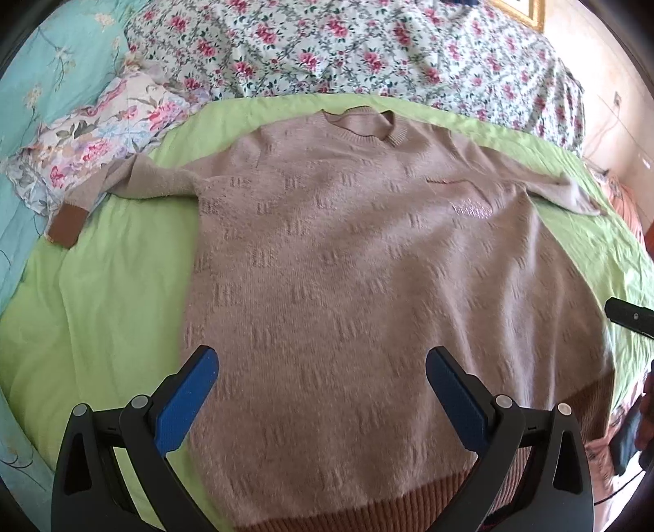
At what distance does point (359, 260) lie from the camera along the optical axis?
23.2cm

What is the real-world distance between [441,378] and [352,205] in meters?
0.226

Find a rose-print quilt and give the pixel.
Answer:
(368,49)

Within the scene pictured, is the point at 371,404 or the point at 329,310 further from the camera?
the point at 329,310

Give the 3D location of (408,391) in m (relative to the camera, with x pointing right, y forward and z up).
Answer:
(0.061, 0.159, -0.083)

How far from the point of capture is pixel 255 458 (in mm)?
135

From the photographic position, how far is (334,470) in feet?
0.430

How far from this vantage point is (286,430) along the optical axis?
147 millimetres

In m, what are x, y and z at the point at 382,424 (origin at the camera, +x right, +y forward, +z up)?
(0.041, 0.147, -0.102)

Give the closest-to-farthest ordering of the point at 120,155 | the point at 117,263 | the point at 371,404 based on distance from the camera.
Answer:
the point at 371,404 → the point at 117,263 → the point at 120,155

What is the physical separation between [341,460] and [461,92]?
745 millimetres

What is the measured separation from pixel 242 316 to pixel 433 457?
0.183 meters

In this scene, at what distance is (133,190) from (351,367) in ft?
1.235

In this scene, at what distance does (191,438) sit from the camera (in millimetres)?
137

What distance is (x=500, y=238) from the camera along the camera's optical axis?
26.6cm

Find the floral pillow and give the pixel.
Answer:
[94, 143]

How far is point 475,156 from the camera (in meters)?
0.380

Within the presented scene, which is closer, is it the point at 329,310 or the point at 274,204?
the point at 329,310

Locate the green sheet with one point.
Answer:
(102, 287)

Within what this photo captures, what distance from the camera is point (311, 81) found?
1.492ft

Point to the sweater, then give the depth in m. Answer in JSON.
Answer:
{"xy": [368, 287], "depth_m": 0.217}
